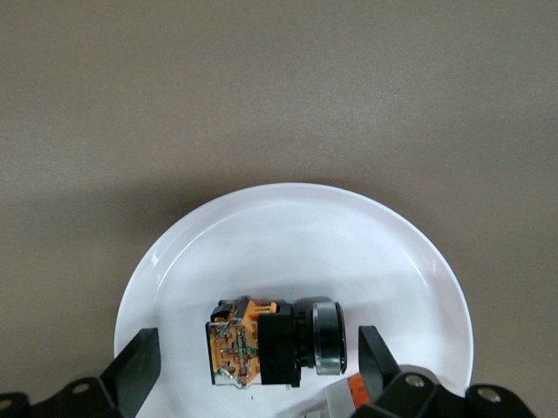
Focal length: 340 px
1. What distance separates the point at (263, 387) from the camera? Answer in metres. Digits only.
0.192
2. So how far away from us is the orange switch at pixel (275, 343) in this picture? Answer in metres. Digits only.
0.164
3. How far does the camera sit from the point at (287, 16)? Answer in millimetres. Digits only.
168
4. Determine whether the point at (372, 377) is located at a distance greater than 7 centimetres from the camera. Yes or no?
yes
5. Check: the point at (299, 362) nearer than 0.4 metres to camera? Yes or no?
yes
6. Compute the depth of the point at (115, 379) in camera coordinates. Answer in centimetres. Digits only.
11.3
